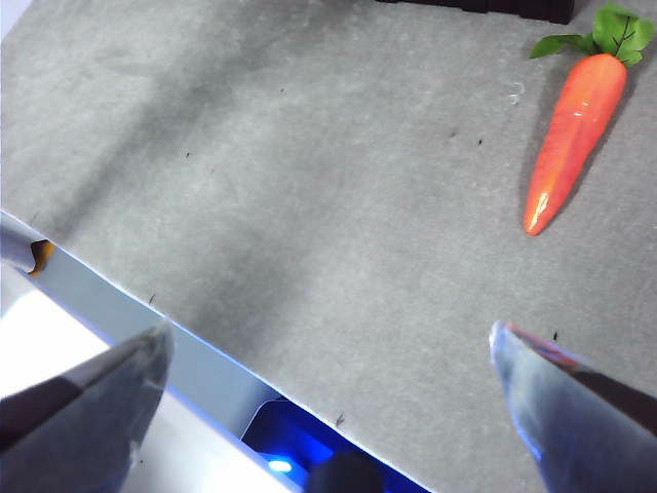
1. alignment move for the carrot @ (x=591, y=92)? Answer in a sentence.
It needs 0.181 metres right and 0.054 metres up.
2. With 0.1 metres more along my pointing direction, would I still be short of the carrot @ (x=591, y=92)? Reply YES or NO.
YES
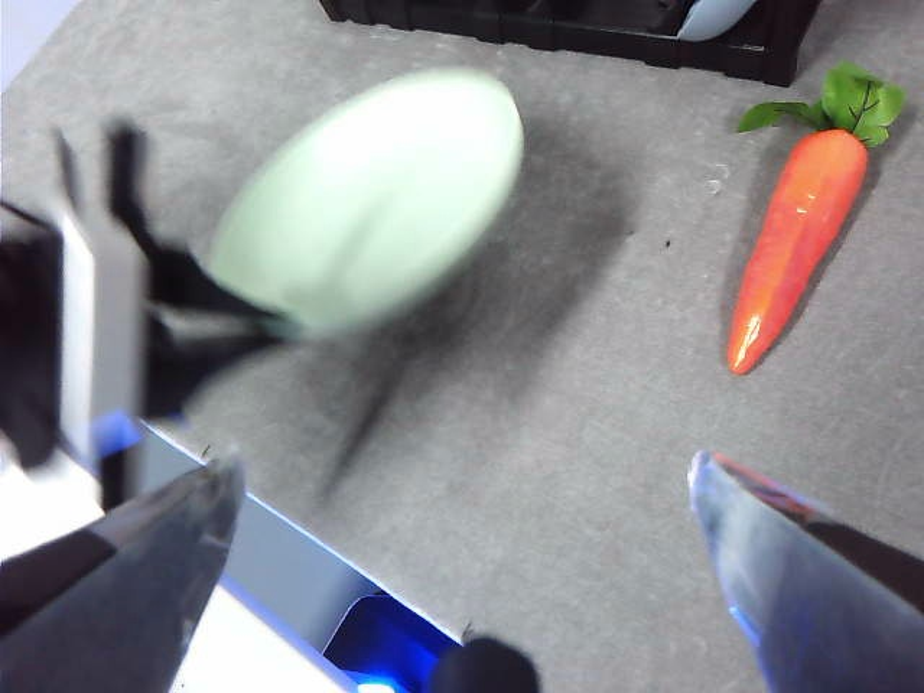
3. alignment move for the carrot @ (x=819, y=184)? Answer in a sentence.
It needs 0.179 metres right and 0.027 metres up.
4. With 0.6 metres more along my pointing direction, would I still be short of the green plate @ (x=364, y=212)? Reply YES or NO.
NO
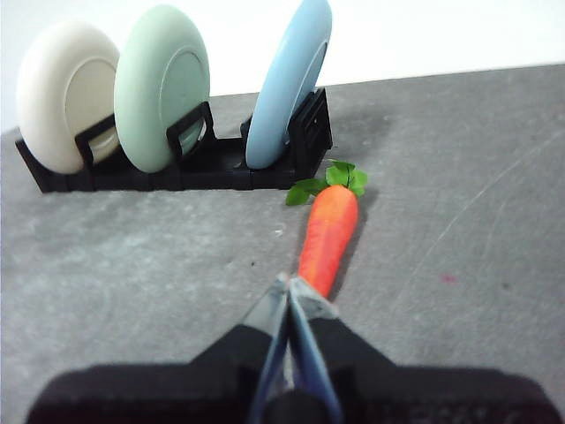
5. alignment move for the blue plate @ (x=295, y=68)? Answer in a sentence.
It needs 0.006 metres right and 0.062 metres up.
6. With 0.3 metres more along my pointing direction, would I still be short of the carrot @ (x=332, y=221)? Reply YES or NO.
NO
